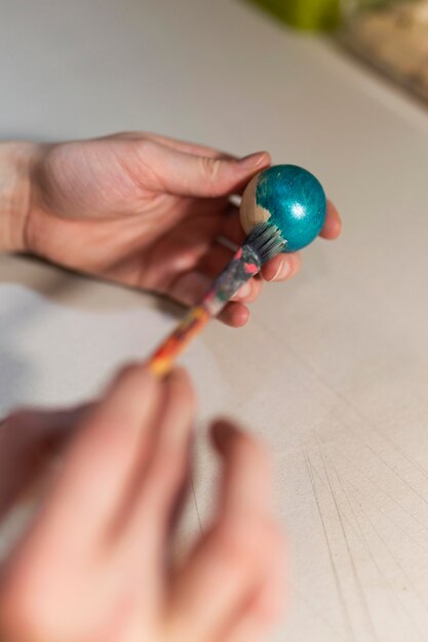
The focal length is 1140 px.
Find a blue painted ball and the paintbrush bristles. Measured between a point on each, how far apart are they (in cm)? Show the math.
Blue painted ball: at (285, 204), depth: about 51.4 cm
Paintbrush bristles: at (265, 241), depth: about 51.5 cm
Offset across the image: about 1.9 cm
Depth offset = 51.5 - 51.4 = 0.1 cm
Straight-line distance = sqrt(offset across the image^2 + depth offset^2) = sqrt(1.9^2 + 0.1^2) = 1.9 cm
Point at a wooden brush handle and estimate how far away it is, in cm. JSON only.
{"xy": [205, 309], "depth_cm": 46.0}
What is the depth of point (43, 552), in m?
0.362
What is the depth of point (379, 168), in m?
0.696
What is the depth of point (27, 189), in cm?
59.4
